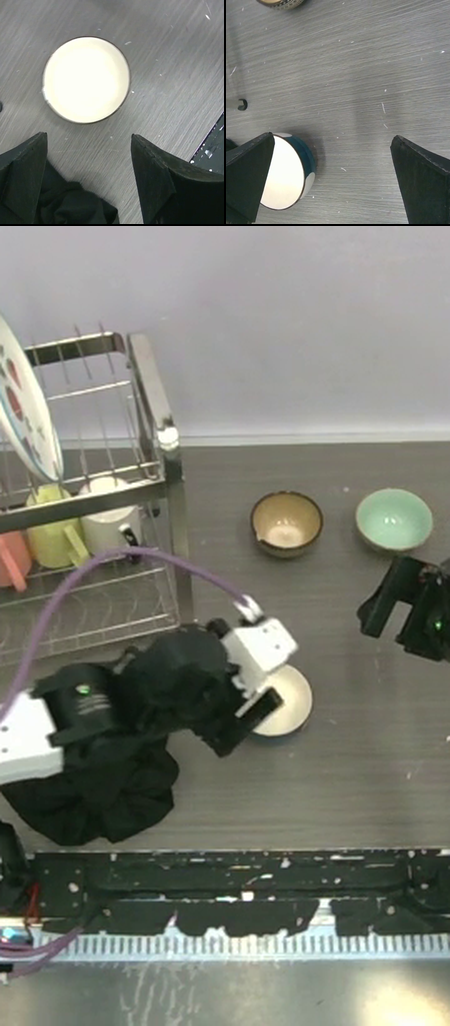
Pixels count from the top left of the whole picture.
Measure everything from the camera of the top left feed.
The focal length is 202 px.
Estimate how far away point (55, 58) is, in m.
0.256
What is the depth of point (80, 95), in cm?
25.3
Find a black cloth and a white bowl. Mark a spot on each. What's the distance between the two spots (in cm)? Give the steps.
Black cloth: at (73, 207), depth ≈ 26.0 cm
White bowl: at (86, 79), depth ≈ 25.3 cm
Gap across the image ≈ 16.6 cm
Depth gap = 26.0 − 25.3 = 0.7 cm
Distance = √(gap across the image² + depth gap²) = √(16.6² + 0.7²) = 16.6 cm
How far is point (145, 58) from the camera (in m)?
0.309
